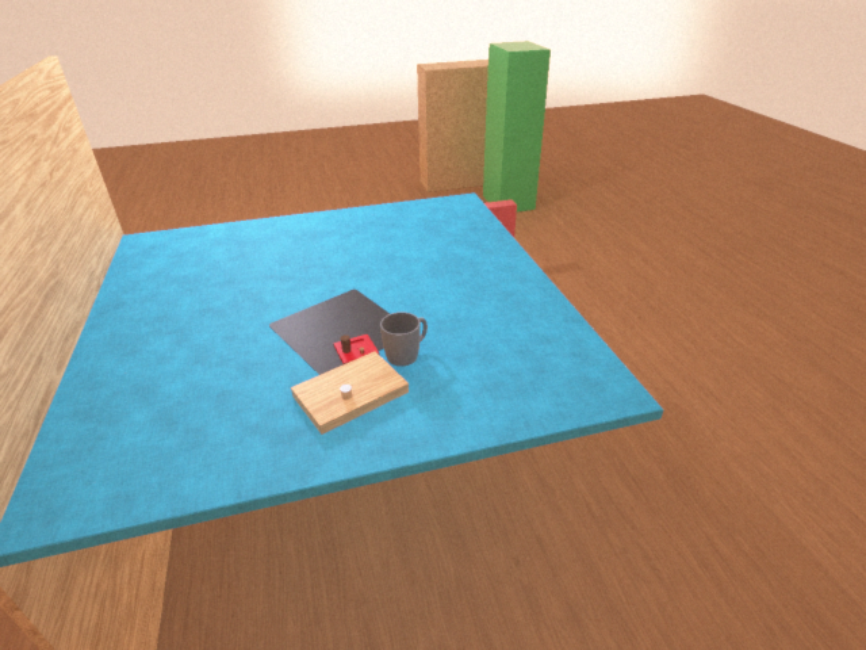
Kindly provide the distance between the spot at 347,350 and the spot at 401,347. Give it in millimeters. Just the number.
134
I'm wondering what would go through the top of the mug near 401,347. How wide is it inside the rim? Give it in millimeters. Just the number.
78
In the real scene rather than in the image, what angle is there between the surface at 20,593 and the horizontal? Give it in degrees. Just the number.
90
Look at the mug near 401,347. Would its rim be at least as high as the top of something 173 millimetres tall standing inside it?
No
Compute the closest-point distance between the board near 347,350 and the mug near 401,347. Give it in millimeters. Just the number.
14
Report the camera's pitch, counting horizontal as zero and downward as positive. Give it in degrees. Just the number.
35
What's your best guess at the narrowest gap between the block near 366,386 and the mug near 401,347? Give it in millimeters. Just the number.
14
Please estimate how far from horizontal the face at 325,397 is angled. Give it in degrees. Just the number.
0
